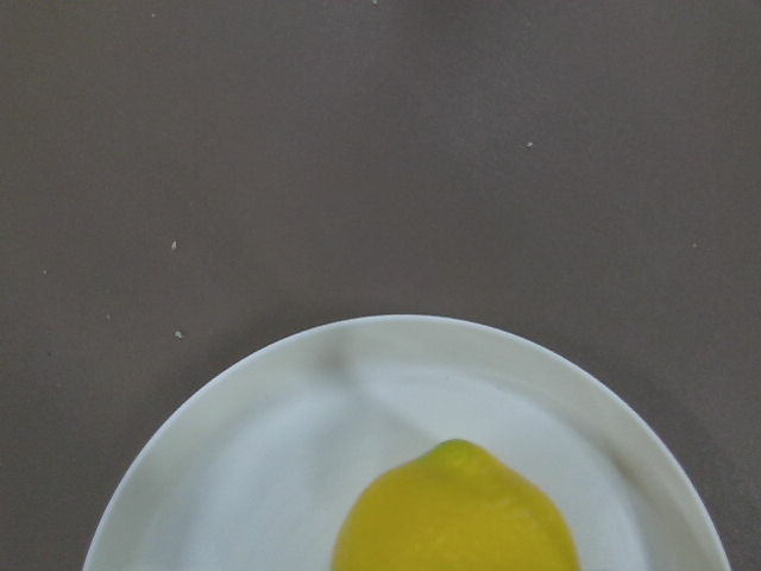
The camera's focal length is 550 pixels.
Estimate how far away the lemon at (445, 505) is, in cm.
15.5
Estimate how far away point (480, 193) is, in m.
0.189
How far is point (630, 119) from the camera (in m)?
0.193
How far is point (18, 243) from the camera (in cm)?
19.0
